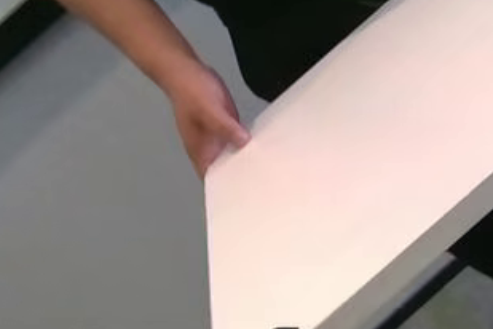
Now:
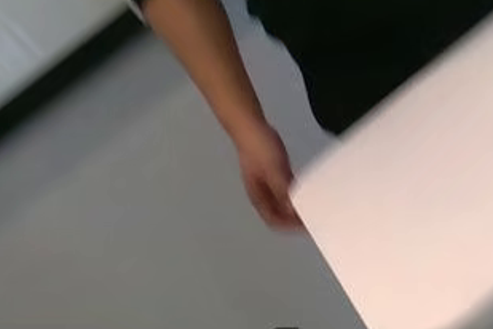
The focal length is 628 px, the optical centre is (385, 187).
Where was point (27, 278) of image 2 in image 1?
out of view
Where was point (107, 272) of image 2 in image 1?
[53, 269]
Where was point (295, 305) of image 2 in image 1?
hidden
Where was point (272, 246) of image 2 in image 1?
hidden
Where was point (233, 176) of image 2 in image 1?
[177, 160]
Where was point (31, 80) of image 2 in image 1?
out of view
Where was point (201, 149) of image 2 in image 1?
[140, 134]
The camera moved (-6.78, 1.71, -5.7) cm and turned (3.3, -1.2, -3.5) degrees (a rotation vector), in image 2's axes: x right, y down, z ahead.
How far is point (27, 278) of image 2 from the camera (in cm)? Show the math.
In image 1: out of view, so can't triangulate
Depth ≈ 127.6 cm
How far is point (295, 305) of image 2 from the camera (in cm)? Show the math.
In image 1: hidden, so can't triangulate
Depth ≈ 147.5 cm
